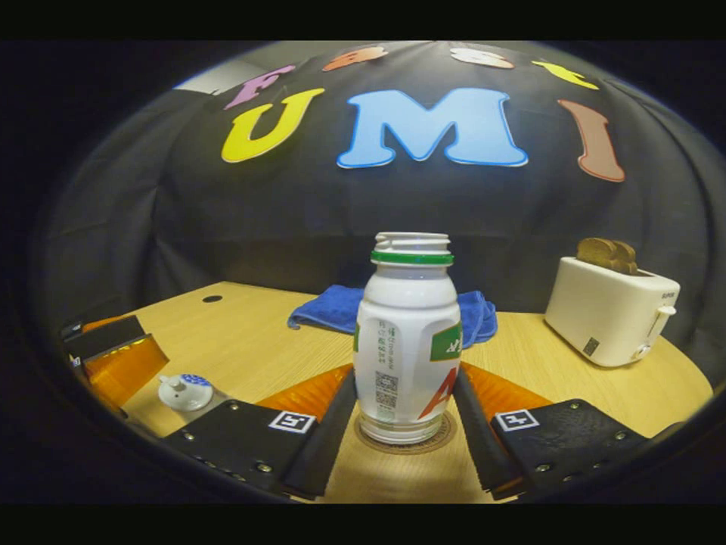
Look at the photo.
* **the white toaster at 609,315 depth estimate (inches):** 6.8
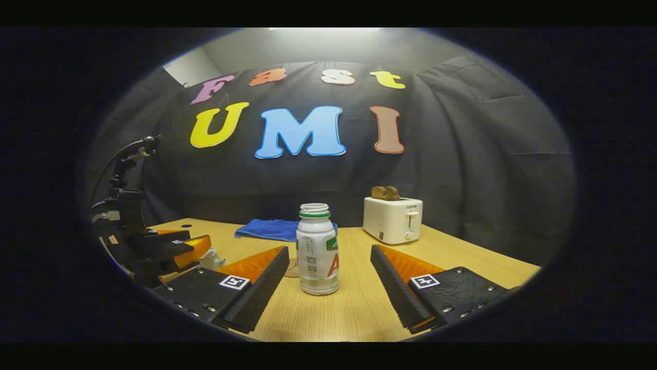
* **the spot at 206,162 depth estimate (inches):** 24.4
